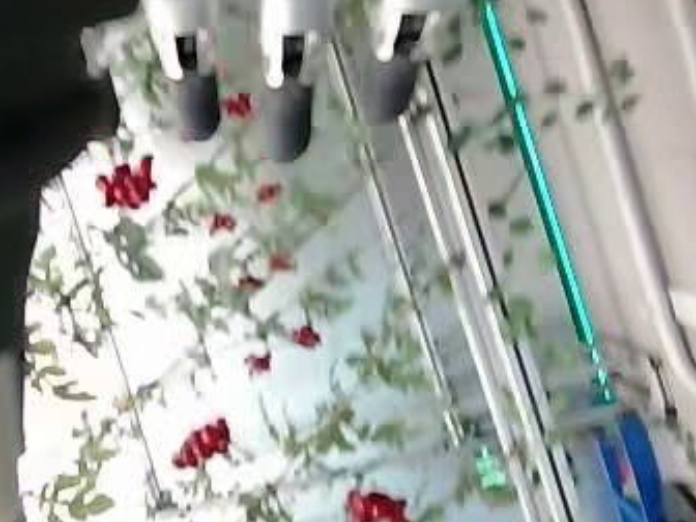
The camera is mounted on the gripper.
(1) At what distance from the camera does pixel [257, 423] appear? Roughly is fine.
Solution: 101 cm
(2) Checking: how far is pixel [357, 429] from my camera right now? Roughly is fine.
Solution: 103 cm
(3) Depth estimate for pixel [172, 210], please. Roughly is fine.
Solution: 102 cm
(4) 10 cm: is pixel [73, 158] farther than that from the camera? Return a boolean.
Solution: False
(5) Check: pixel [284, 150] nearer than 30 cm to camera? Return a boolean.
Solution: True
